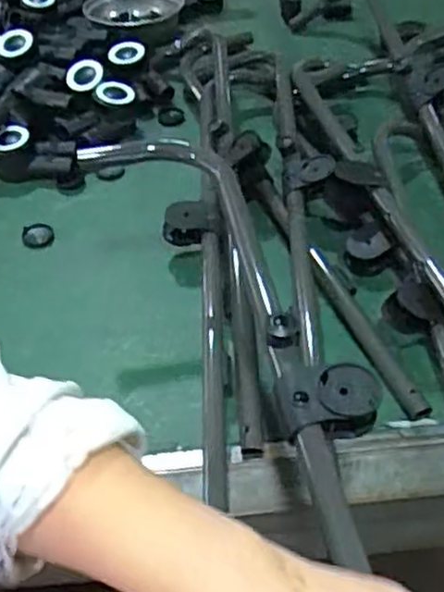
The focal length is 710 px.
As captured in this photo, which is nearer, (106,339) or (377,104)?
(106,339)

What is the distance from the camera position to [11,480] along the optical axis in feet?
1.086

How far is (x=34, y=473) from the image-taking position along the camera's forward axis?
0.333m

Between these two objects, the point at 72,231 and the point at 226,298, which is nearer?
the point at 226,298

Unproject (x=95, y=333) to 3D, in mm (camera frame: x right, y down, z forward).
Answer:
(-129, 38, 715)

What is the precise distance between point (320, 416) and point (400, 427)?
22.4 cm

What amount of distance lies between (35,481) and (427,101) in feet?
2.273

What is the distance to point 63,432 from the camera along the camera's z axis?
0.346 metres

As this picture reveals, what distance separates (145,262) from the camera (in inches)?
30.13

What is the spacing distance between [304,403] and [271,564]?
12.1 cm

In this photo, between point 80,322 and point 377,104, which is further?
point 377,104

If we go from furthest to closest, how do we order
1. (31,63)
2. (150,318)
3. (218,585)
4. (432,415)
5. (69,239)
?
(31,63), (69,239), (150,318), (432,415), (218,585)

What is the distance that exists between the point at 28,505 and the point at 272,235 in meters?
0.506

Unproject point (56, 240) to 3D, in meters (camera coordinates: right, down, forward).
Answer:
(-0.188, -0.062, 0.797)

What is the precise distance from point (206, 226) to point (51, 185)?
0.234 metres

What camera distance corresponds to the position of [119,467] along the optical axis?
353 mm

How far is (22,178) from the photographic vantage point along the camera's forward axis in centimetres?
85.0

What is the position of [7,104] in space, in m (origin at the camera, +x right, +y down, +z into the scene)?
(-0.265, -0.236, 0.868)

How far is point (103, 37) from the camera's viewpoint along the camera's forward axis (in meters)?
0.991

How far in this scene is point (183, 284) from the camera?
73.5 cm

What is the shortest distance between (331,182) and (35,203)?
13.51 inches

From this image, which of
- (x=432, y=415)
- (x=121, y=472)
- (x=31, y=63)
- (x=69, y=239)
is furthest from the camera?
(x=31, y=63)

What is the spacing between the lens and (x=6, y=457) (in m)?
0.337
